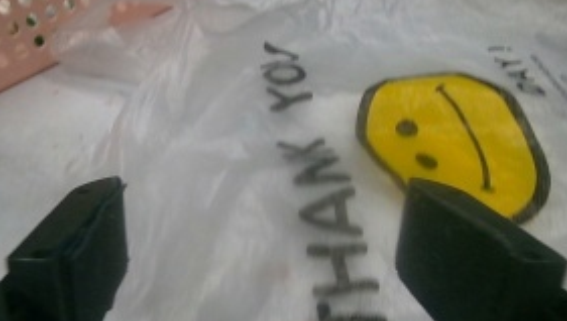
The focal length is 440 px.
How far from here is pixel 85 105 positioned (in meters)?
0.28

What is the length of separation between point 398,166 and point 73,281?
196 mm

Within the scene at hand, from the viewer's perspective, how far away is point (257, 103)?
28.1cm

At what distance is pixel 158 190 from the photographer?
222mm

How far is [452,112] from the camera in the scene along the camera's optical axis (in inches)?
10.39

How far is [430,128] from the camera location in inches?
10.10

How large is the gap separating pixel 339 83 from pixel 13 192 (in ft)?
0.68

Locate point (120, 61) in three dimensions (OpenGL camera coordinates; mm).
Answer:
(-116, 70, -305)

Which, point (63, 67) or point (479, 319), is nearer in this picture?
point (479, 319)

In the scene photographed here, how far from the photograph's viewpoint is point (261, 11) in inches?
14.86

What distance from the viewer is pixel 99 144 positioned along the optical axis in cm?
25.0

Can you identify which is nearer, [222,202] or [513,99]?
[222,202]

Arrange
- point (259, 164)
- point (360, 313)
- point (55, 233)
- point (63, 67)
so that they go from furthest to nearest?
point (63, 67) > point (259, 164) > point (360, 313) > point (55, 233)

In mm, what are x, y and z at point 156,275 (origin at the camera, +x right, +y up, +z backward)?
(-56, -51, -185)

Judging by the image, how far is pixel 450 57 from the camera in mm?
322

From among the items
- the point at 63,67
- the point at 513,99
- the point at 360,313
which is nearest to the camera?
the point at 360,313

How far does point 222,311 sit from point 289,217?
5.9cm

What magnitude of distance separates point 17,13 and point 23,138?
0.09m

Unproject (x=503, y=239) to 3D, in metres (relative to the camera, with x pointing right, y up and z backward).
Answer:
(0.034, -0.013, -0.073)

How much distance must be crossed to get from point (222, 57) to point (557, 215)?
0.733 ft

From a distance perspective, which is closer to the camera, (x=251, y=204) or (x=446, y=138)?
(x=251, y=204)

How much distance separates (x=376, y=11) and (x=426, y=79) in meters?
0.12

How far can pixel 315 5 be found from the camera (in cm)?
37.5
